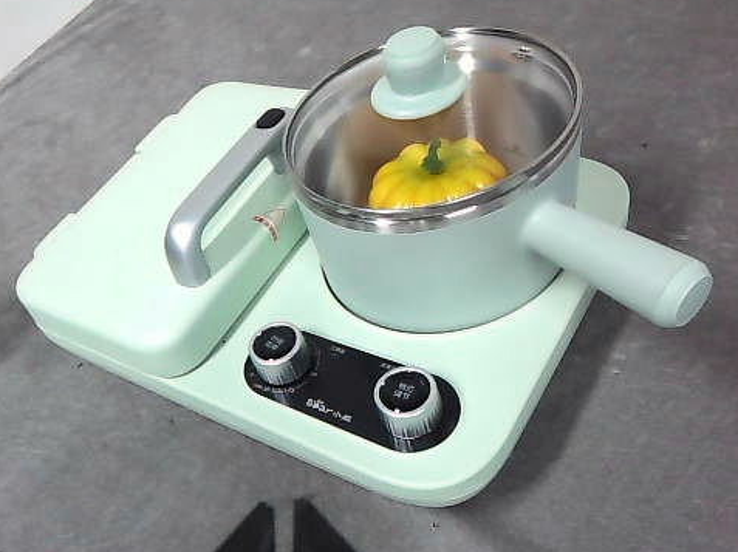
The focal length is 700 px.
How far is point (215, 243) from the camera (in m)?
0.433
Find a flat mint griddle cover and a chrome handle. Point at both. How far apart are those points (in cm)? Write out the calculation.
Flat mint griddle cover: at (136, 262), depth: about 46.5 cm
Chrome handle: at (214, 197), depth: about 42.5 cm
Gap across the image: about 6.5 cm
Depth gap = 46.5 - 42.5 = 4.0 cm
Total distance = sqrt(gap across the image^2 + depth gap^2) = sqrt(6.5^2 + 4.0^2) = 7.6 cm
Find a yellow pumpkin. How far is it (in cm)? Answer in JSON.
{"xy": [437, 175], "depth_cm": 39.9}
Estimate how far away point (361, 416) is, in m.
0.376
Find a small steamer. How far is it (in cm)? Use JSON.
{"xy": [438, 235], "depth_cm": 33.9}
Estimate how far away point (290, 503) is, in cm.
42.2
